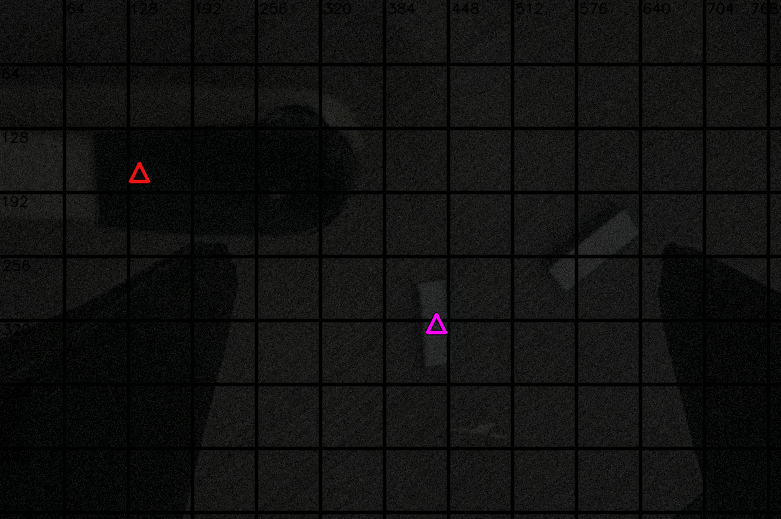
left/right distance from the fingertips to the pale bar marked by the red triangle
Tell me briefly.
0.08 meters left or so.
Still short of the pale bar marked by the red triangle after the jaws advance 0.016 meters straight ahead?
yes
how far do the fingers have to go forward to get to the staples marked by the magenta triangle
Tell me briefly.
0.05 meters in the pointing direction.
